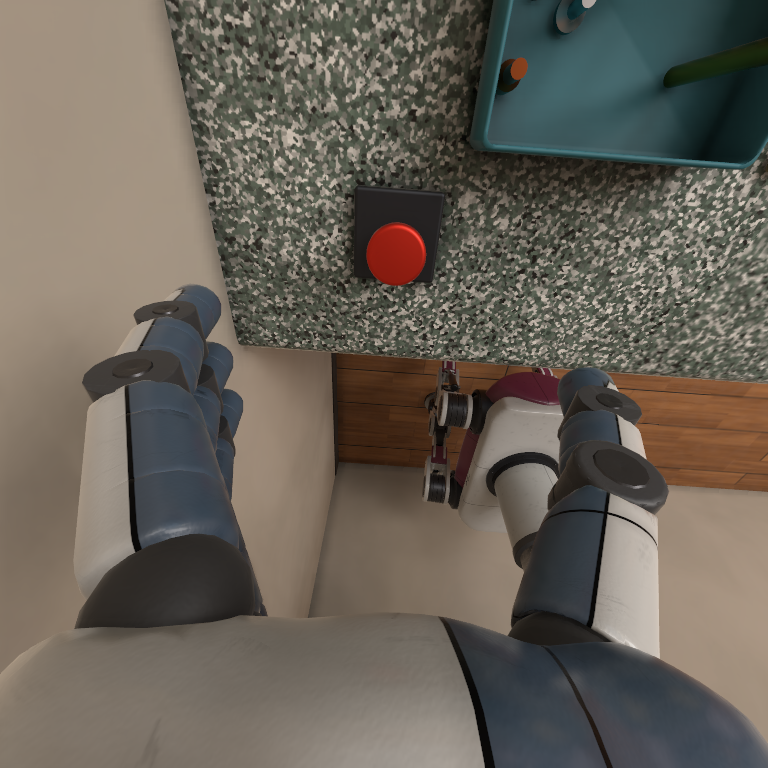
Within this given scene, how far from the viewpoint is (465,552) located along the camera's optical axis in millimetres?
1368

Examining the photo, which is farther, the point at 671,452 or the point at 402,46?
the point at 671,452

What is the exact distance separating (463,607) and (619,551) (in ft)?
4.586

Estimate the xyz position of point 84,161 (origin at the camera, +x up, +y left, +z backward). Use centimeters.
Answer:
(13.9, 18.7, -20.6)

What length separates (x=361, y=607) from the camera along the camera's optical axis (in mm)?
1179

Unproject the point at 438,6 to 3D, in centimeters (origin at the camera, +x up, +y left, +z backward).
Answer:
(29.8, -4.3, -26.1)

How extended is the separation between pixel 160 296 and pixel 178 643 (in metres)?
0.323

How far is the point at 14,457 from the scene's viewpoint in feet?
0.585

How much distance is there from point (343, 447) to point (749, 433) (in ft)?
6.193

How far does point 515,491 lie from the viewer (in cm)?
80.1

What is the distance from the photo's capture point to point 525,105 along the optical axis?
0.290m

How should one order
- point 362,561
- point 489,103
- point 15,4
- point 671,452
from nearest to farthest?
point 15,4, point 489,103, point 362,561, point 671,452

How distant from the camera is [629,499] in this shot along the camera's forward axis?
77 millimetres

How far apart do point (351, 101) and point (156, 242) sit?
0.211 meters

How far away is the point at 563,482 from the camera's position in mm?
91

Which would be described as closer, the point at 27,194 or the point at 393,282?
the point at 27,194

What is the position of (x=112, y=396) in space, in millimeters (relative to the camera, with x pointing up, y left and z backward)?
(-2, 52, -63)

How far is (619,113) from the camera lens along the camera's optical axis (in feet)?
0.954

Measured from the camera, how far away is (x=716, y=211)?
1.099ft

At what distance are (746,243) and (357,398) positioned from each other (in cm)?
125.0

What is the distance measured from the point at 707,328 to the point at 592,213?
0.733 feet

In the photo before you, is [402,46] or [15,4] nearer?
[15,4]

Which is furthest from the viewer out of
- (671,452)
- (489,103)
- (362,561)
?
(671,452)
